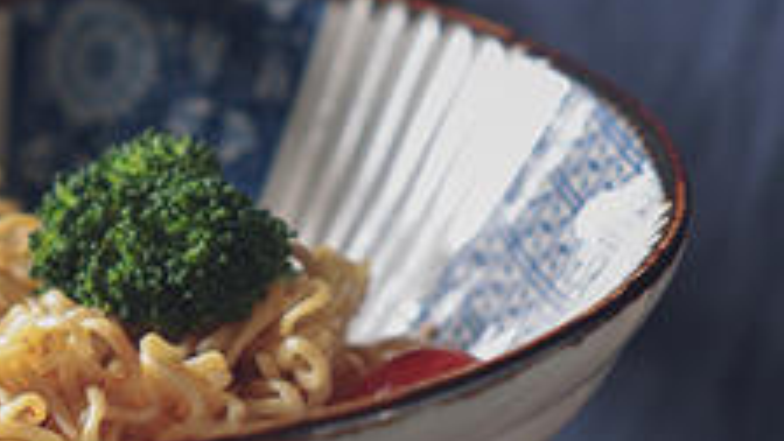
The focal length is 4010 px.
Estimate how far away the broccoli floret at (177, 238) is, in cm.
58.0
